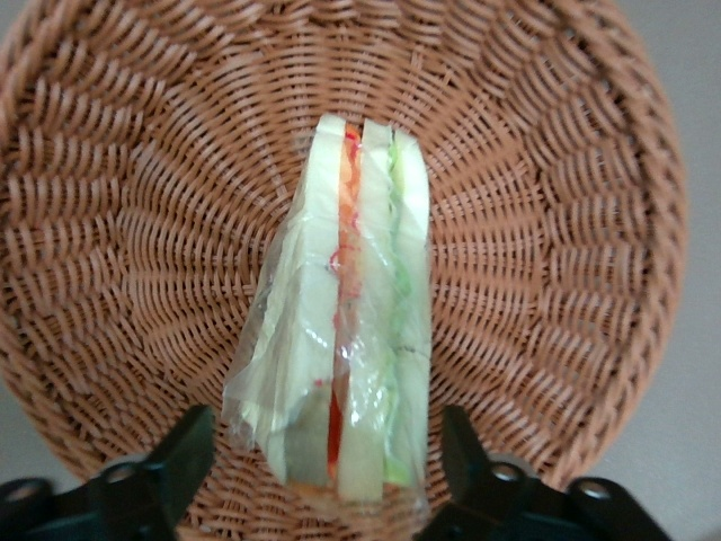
Operator: The sandwich at column 344, row 339 and the basket at column 541, row 259, which one is more close to the robot fingers?
Robot: the sandwich
